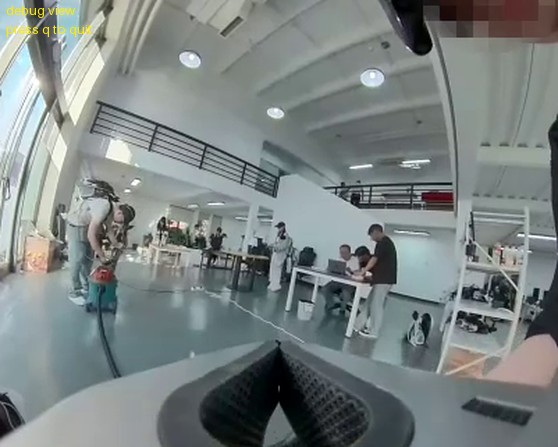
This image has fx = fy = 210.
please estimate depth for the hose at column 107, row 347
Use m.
1.17 m

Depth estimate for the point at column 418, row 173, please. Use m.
8.72 m

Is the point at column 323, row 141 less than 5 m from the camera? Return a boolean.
false

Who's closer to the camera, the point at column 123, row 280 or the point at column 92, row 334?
the point at column 92, row 334

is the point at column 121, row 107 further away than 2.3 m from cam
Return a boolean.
true

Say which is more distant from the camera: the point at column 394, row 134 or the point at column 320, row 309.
the point at column 394, row 134

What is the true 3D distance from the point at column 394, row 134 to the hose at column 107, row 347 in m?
9.76 m

